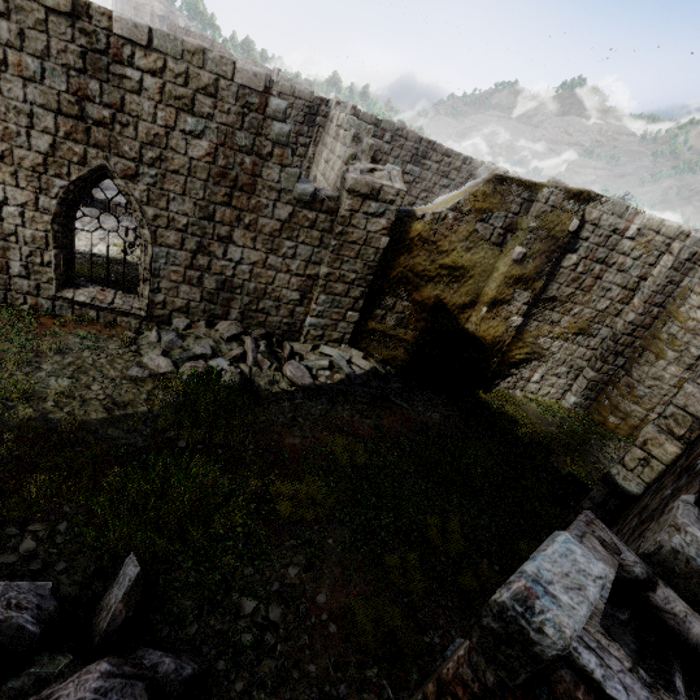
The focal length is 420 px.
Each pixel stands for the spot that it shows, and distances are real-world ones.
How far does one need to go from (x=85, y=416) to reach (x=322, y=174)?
11.6 meters

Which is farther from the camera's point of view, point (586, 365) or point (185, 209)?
point (586, 365)

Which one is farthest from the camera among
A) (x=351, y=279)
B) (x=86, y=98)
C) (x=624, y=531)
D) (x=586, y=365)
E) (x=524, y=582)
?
(x=586, y=365)

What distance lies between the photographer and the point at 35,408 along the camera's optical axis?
7.17m

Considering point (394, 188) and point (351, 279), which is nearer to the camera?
point (394, 188)

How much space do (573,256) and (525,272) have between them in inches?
62.4

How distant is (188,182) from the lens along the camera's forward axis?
9.21 m

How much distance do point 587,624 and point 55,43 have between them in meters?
11.0

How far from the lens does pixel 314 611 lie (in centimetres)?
547

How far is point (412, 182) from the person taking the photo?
19610mm

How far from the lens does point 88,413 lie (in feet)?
24.4

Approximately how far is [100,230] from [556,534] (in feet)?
61.7

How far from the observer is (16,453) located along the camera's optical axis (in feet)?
20.2

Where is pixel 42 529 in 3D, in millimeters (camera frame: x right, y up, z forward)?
(-4094, -2377, 5287)

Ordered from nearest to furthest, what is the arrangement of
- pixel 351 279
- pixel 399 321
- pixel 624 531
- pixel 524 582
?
pixel 524 582 → pixel 624 531 → pixel 351 279 → pixel 399 321

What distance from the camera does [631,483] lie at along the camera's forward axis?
17.6ft

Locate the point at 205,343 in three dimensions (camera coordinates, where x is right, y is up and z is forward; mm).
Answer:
(-3455, 152, 9784)

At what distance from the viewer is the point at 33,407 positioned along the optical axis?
7.17 metres

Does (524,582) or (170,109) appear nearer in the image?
(524,582)

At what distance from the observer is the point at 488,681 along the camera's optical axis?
1.35 meters

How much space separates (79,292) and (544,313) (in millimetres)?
12821

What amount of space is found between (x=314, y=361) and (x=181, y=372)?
3.64 m

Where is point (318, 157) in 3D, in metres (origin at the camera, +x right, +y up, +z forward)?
(-1.30, 7.72, 16.95)
